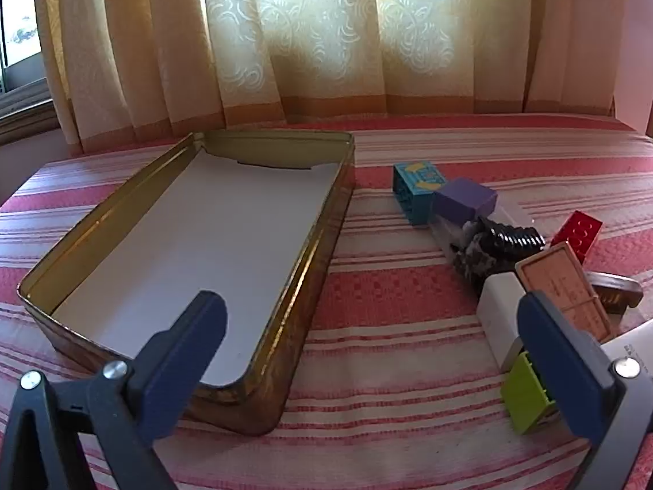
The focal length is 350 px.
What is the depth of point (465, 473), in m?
0.12
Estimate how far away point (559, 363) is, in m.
0.08
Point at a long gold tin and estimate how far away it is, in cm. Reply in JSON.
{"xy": [248, 405], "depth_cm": 12.5}
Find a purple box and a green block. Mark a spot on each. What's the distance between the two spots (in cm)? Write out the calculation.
Purple box: pixel (458, 201), depth ≈ 25.3 cm
Green block: pixel (525, 400), depth ≈ 13.6 cm
Gap in the image plane ≈ 9.5 cm
Depth gap = 25.3 - 13.6 = 11.7 cm
Straight-line distance = sqrt(gap in the image plane^2 + depth gap^2) = sqrt(9.5^2 + 11.7^2) = 15.1 cm
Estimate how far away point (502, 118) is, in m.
0.57
